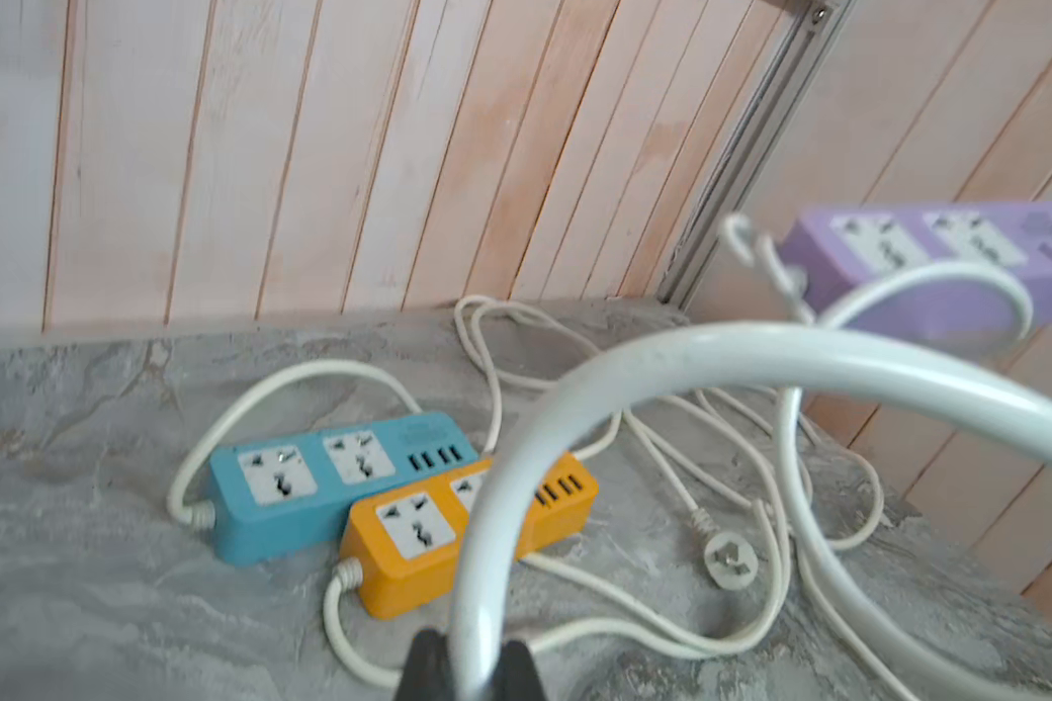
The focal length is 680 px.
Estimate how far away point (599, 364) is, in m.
0.085
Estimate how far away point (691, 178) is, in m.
0.805
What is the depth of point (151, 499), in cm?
35.6
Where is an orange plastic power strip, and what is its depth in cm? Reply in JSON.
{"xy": [409, 524], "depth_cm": 35.8}
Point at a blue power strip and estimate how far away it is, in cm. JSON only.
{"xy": [287, 487], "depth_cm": 35.4}
